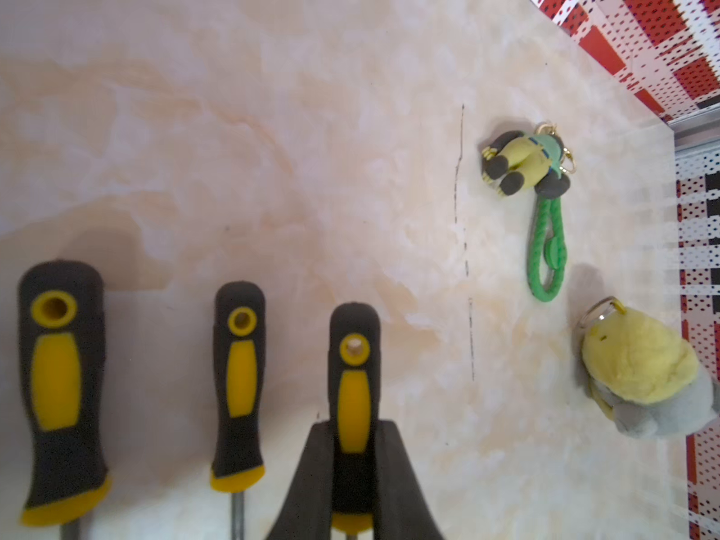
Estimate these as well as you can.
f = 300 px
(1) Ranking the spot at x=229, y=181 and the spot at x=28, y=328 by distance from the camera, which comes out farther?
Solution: The spot at x=229, y=181.
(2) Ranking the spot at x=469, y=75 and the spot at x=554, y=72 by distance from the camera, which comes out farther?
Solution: The spot at x=554, y=72.
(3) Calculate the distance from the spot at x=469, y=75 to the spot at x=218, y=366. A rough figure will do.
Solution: About 20 cm, straight-line.
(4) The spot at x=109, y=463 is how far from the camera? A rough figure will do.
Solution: Maybe 9 cm.
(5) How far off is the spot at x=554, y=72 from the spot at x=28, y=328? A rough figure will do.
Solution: About 32 cm, straight-line.
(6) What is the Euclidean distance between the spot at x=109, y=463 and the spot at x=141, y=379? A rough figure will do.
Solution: That's roughly 2 cm.
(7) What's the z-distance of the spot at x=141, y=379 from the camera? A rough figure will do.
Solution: Estimated at 9 cm.
